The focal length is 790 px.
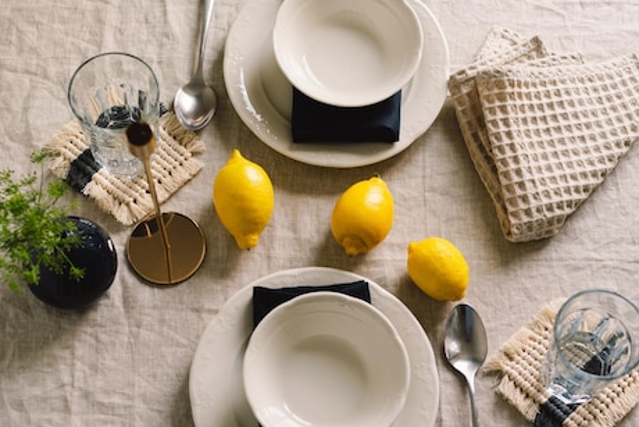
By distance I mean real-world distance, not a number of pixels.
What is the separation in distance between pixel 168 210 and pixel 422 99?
1.28 feet

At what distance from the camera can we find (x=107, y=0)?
121cm

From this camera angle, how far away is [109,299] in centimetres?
103

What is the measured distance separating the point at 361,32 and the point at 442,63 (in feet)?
0.41

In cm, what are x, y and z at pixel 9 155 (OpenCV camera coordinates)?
(-43, -8, 111)

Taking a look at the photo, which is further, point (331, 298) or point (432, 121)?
point (432, 121)

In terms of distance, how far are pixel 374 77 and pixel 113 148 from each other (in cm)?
37

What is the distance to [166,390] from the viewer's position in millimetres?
990

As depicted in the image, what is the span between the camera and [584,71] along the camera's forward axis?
1154mm

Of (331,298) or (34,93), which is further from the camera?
(34,93)

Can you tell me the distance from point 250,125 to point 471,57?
361mm

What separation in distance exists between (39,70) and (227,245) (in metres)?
0.39

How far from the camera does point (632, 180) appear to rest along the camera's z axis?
1131 millimetres

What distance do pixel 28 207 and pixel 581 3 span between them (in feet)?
2.91

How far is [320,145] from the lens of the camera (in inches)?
43.1

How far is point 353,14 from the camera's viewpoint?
1.15 metres

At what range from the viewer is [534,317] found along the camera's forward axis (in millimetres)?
1039

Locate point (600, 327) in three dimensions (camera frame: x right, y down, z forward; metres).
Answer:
(0.37, 0.15, 1.00)

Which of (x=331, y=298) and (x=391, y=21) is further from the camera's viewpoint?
(x=391, y=21)

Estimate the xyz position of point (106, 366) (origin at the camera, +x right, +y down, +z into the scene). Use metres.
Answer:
(-0.27, 0.19, 1.00)

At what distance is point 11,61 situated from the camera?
117 cm
